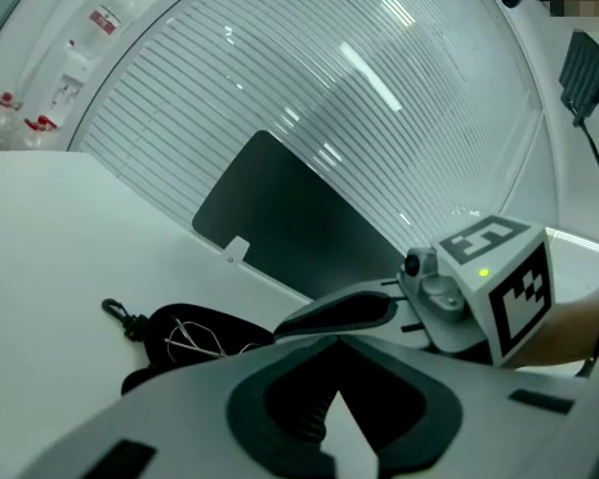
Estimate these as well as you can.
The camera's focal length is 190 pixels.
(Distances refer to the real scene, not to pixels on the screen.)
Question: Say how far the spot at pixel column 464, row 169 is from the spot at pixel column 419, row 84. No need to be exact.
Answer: ~31 cm

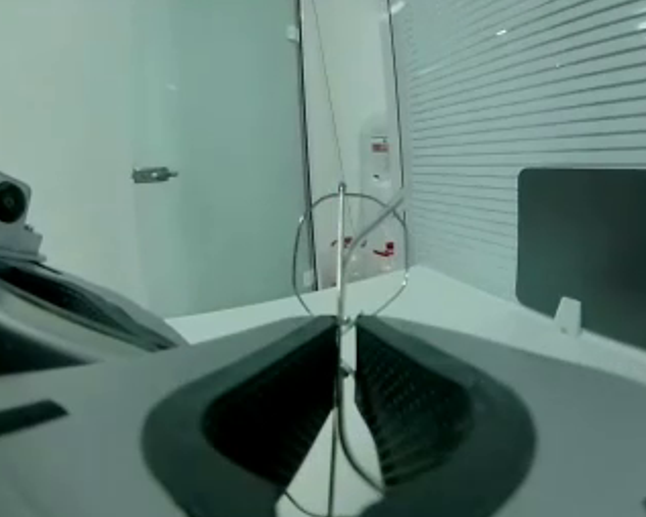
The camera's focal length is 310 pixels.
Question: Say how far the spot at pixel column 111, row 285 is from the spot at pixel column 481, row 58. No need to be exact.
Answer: ~169 cm

